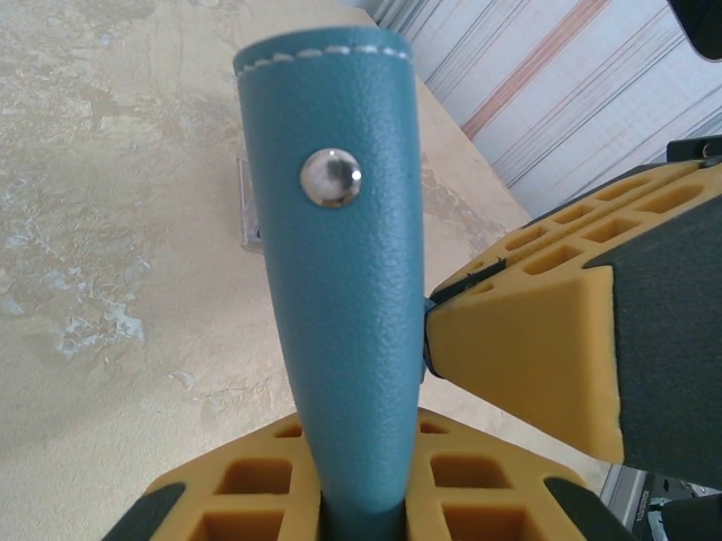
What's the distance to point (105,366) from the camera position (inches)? About 9.0 inches from the camera.
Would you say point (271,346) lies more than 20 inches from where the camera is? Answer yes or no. no
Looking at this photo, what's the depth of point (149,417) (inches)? Estimated at 8.9 inches.
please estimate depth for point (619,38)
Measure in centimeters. That's 58.4 centimeters.
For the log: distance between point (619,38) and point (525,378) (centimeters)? My estimate is 68.1 centimeters.
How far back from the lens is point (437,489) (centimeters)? 6.0 centimeters or so.
